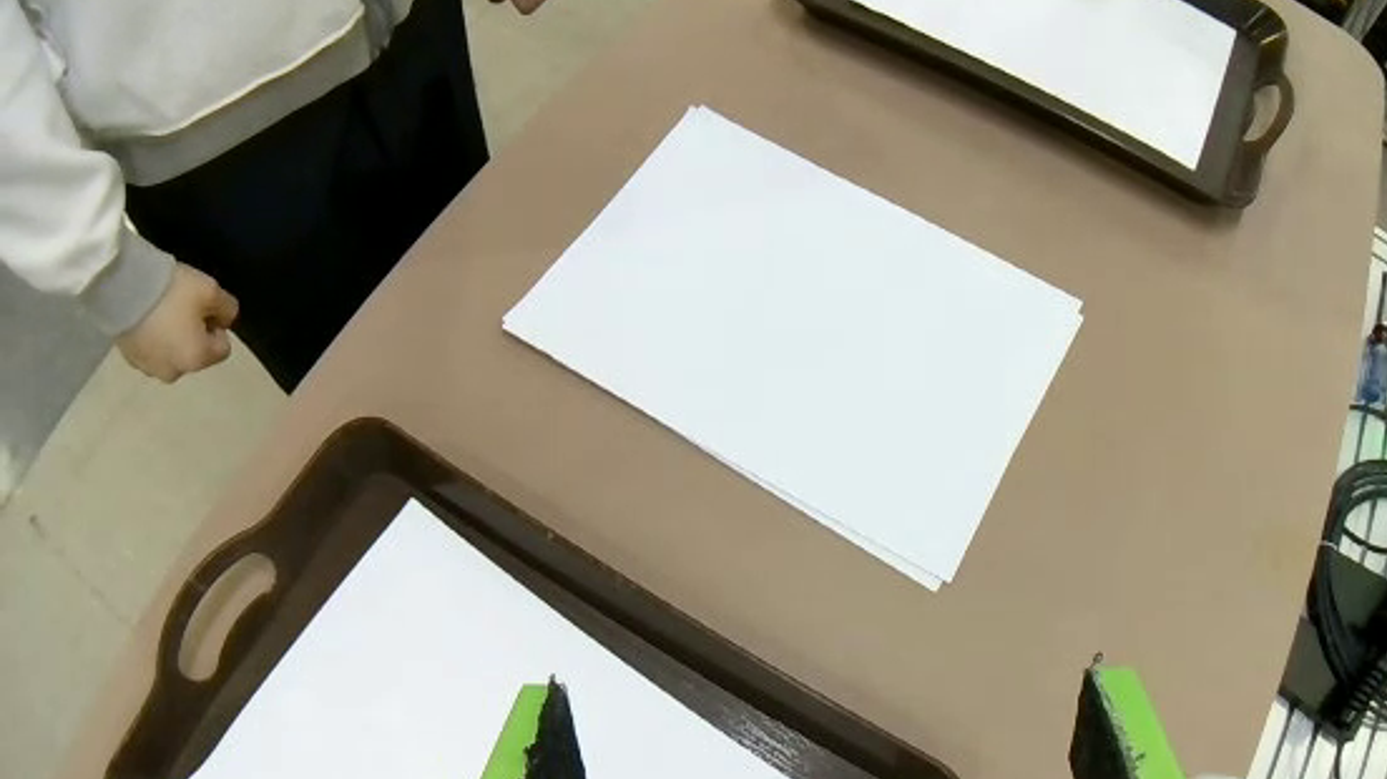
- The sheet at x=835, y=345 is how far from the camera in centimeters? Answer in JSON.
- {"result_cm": 53.6}
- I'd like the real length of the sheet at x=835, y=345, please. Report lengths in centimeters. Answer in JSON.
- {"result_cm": 29.3}
